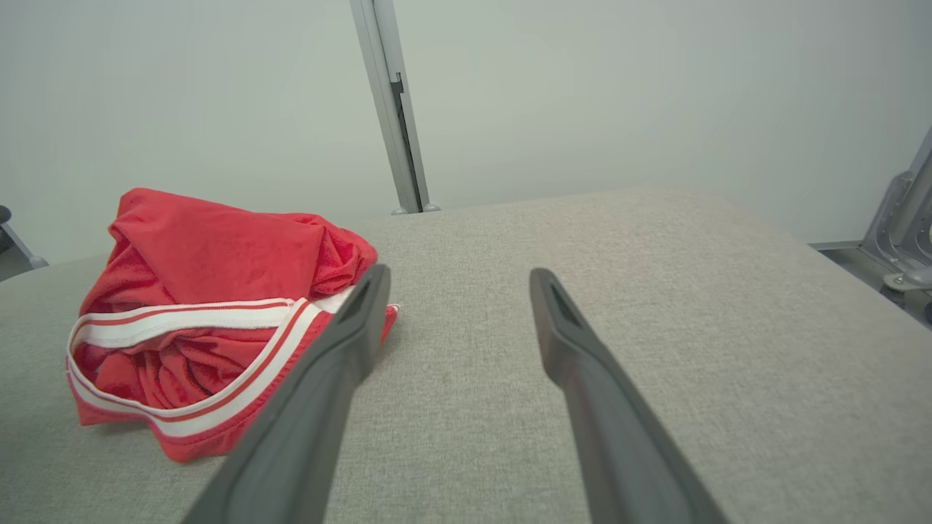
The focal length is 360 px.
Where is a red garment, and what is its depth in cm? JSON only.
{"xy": [199, 324], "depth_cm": 19.7}
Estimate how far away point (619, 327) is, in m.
0.246
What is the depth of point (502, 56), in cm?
61.2
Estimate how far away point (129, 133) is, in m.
0.687
